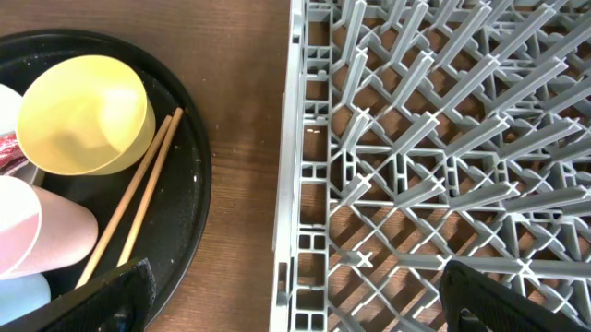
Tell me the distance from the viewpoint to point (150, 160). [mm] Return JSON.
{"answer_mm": 309}
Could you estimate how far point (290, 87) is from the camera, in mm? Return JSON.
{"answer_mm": 226}
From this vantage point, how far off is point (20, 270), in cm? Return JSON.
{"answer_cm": 21.1}
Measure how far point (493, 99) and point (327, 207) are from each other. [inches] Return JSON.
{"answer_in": 8.5}
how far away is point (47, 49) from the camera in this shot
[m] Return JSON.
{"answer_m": 0.344}
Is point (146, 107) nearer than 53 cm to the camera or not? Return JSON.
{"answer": true}
